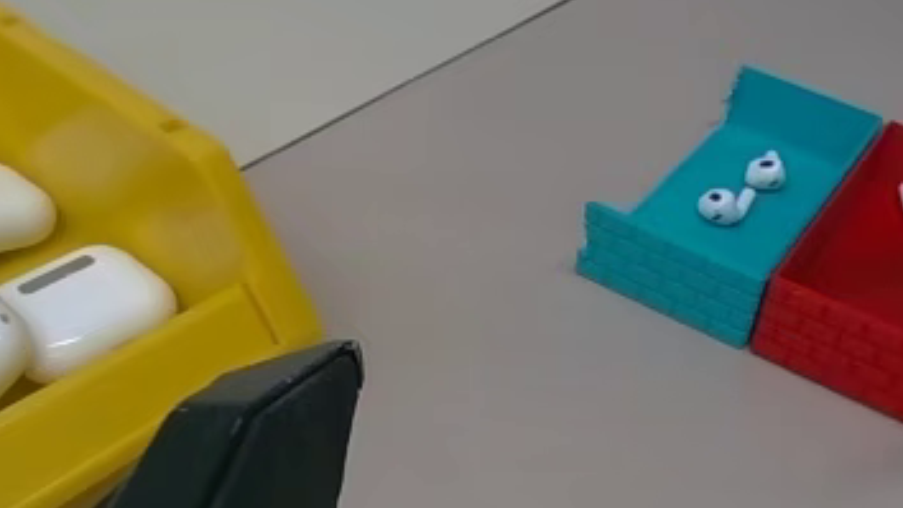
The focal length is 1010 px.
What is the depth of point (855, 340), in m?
0.326
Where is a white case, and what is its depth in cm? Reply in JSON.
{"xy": [90, 299], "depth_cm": 29.6}
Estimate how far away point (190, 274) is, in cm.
30.4
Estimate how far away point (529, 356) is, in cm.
34.0
